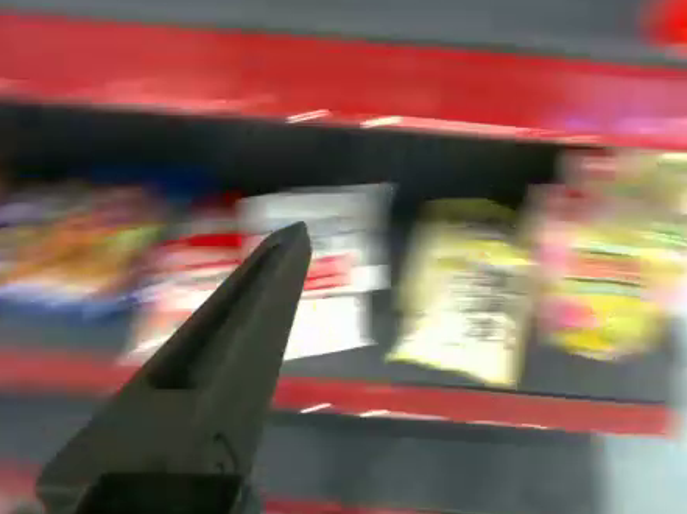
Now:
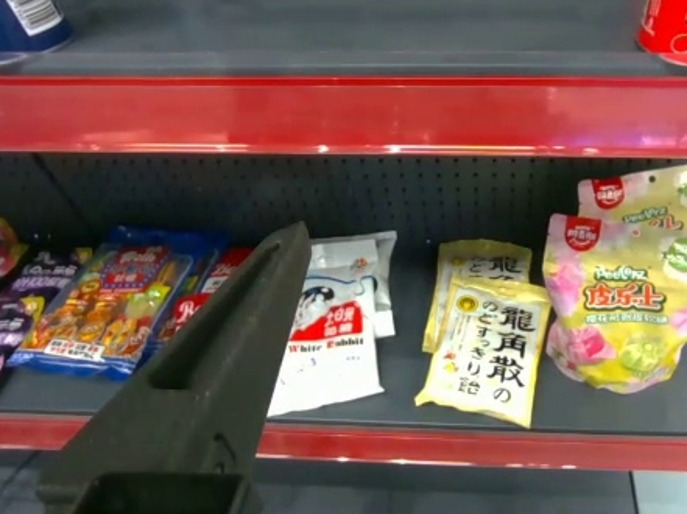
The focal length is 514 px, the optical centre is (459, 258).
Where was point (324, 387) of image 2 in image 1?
[309, 339]
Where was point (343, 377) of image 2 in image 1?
[328, 330]
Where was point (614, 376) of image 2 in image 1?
[596, 344]
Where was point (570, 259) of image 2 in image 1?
[562, 230]
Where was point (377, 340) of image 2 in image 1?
[365, 293]
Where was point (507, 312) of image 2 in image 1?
[493, 275]
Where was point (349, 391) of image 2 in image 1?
[334, 344]
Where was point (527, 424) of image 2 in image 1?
[506, 384]
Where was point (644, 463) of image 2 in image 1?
[618, 428]
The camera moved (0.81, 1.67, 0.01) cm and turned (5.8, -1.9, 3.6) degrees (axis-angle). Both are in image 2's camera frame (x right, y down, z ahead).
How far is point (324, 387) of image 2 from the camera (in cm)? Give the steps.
Match in image 1: (309, 339)
Lens distortion: small
Corrected for the turn = (309, 339) rotated by (-5.8, 1.9, -3.6) degrees = (331, 401)
Disparity in y = 401 - 387 = 14 px
Pixels from centre = 401 - 258 = 143 px
Depth = (focal length * move down - pixels from centre * move ahead) / disparity = (514 * 1.67 - 143 * 0.01) / 14 = (858.38 - 1.43) / 14 = 856.95 / 14 = 61.2 cm
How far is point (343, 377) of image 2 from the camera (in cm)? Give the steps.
Match in image 1: (328, 330)
Lens distortion: small
Corrected for the turn = (328, 330) rotated by (-5.8, 1.9, -3.6) degrees = (350, 391)
Disparity in y = 391 - 377 = 14 px
Pixels from centre = 391 - 258 = 133 px
Depth = (focal length * move down - pixels from centre * move ahead) / disparity = (514 * 1.67 - 133 * 0.01) / 14 = (858.38 - 1.33) / 14 = 857.05 / 14 = 61.2 cm
